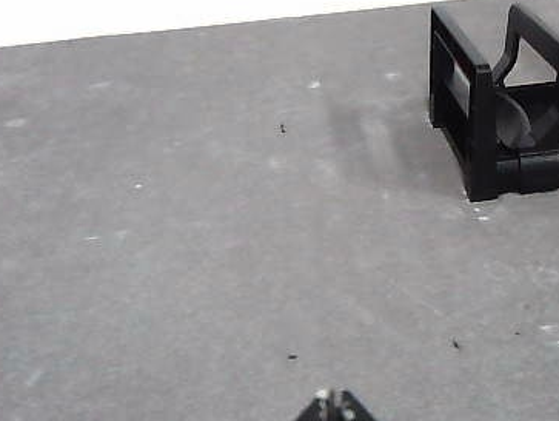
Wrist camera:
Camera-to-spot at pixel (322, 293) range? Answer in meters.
0.346 m.
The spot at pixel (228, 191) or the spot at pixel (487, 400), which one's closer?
The spot at pixel (487, 400).
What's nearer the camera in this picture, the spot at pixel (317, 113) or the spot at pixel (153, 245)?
The spot at pixel (153, 245).
